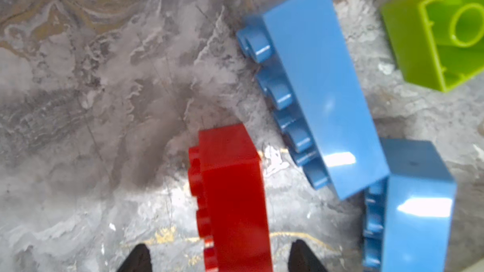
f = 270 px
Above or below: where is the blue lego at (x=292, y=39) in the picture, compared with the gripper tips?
The blue lego at (x=292, y=39) appears above the gripper tips in the picture.

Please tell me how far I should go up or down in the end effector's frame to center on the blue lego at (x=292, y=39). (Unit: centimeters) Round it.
You'd move 7 cm up.

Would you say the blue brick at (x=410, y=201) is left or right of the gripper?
It's right for the blue brick at (x=410, y=201).

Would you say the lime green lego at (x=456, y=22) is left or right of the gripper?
It's right for the lime green lego at (x=456, y=22).

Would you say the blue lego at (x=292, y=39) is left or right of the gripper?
It's right for the blue lego at (x=292, y=39).

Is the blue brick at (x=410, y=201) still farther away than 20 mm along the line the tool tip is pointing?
no

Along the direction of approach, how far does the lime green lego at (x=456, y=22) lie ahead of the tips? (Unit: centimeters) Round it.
3 cm from the fingertips.

